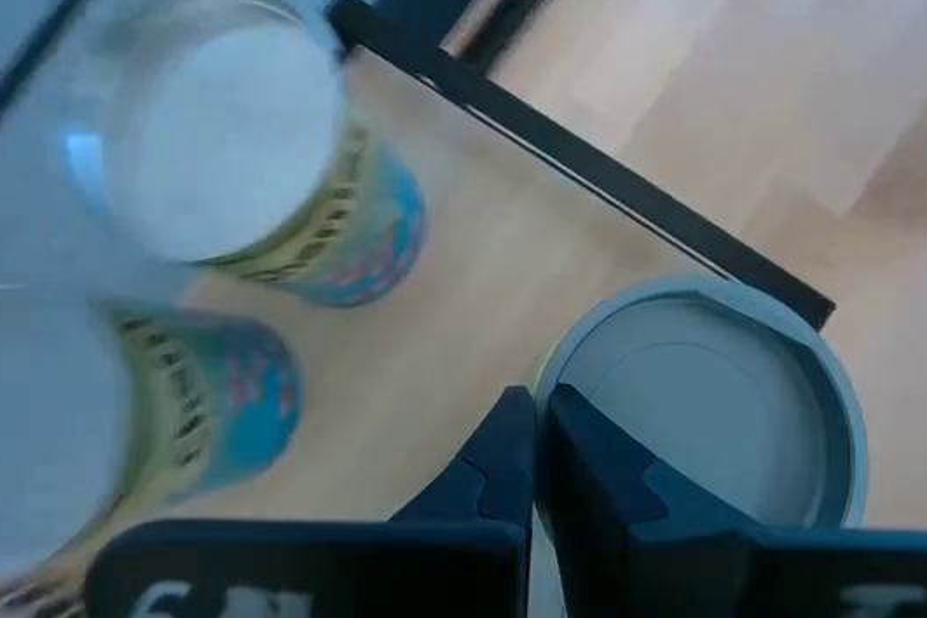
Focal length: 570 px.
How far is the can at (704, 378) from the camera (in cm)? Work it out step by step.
Real size: about 6.2 cm
Edge pixels: (583, 316), (866, 461)
Apparent size = sqrt((866 - 583)^2 + (461 - 316)^2) = 318 px
Depth = focal length * real size / apparent size = 570 * 6.2 / 318 = 11.1 cm
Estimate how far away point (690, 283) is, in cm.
11.0
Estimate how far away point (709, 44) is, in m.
0.37
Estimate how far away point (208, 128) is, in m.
0.14
